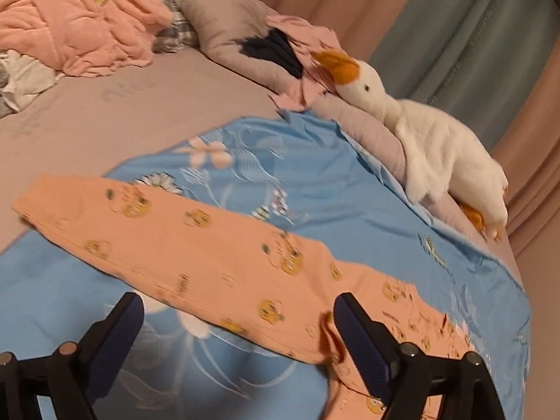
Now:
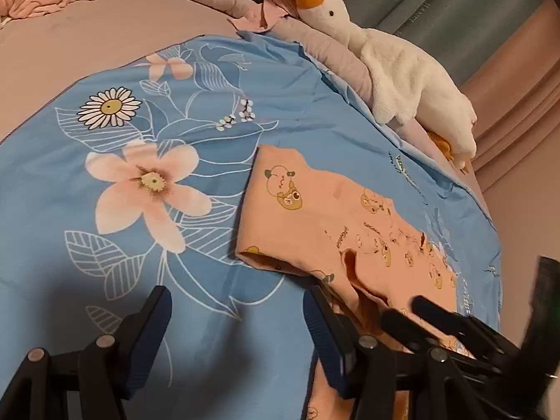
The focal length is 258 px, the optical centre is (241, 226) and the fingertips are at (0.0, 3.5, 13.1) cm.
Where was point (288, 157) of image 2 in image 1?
[313, 250]
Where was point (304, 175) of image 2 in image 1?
[327, 268]
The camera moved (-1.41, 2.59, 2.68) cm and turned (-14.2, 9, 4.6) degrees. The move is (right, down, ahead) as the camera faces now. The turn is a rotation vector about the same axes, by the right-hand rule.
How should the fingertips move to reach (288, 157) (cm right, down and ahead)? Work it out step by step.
In image 1: (313, 250)
Lens distortion: too large to triangulate
Estimated depth ~ 26.2 cm
Right of the camera ~ 4.9 cm
Down from the camera ~ -7.3 cm
From the fingertips = (right, down, depth) - fingertips = (4.9, -7.3, 26.2) - (0.0, 3.5, 13.1) = (4.9, -10.8, 13.1) cm
Between the fingers? no
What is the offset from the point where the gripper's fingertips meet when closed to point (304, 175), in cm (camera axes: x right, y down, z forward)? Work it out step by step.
In image 1: (327, 268)
Lens distortion: too large to triangulate
Estimated depth ~ 26.6 cm
Right of the camera ~ 6.8 cm
Down from the camera ~ -5.4 cm
From the fingertips = (right, down, depth) - fingertips = (6.8, -5.4, 26.6) - (0.0, 3.5, 13.1) = (6.8, -8.9, 13.5) cm
Between the fingers? no
